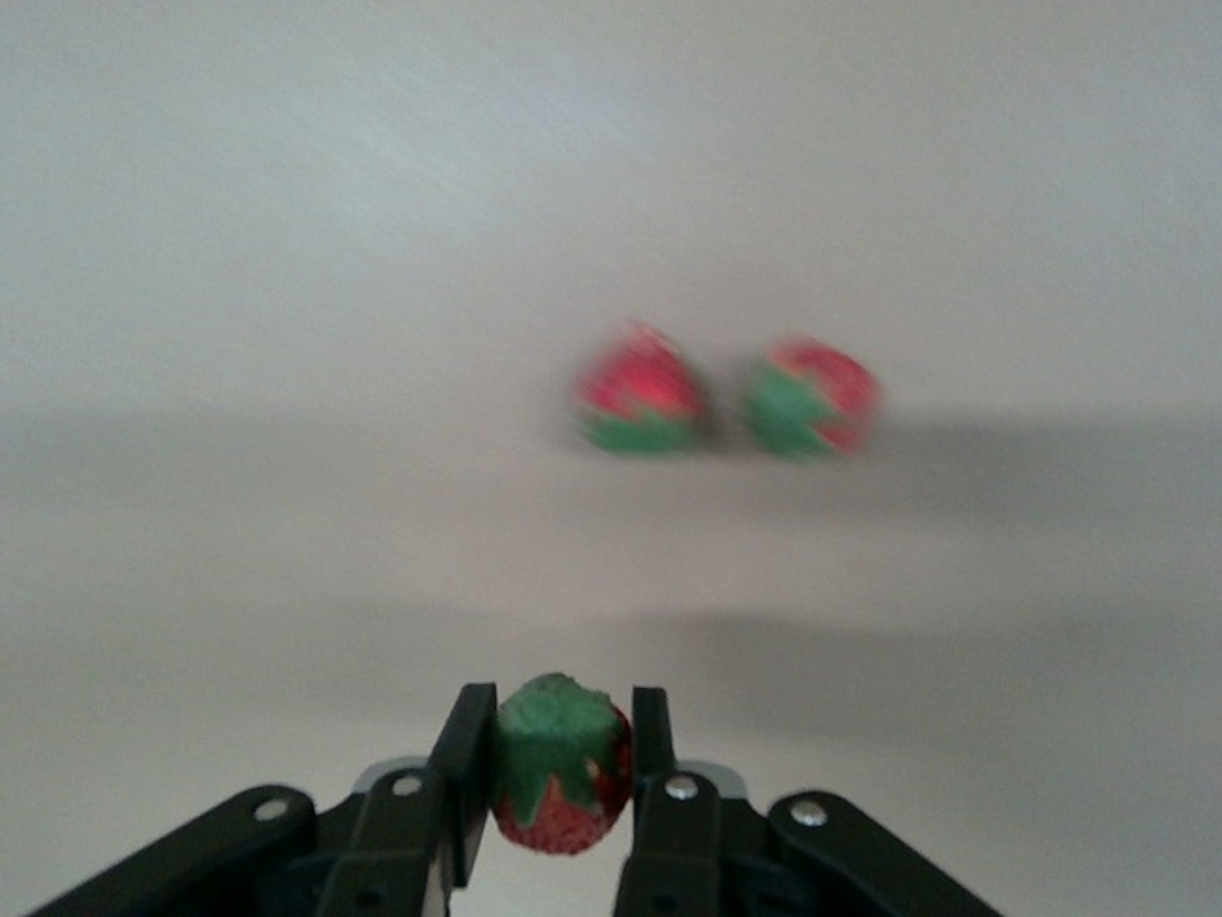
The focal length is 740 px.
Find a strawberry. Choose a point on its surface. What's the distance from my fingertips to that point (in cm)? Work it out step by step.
Where the fingertips would meet: pixel (567, 730), depth ≈ 16.4 cm
Strawberry: pixel (562, 740), depth ≈ 13.4 cm
Ahead = object depth − fingertip depth = 13.4 − 16.4 = -3.0 cm
Right of the fingertips ≈ 0.1 cm
Down from the fingertips ≈ -0.9 cm
Distance = √(ahead² + right² + down²) = √((-3.0)² + 0.1² + (-0.9)²) = 3.1 cm
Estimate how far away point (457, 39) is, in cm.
20.3
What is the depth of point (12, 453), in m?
0.244
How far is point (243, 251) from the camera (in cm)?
22.2
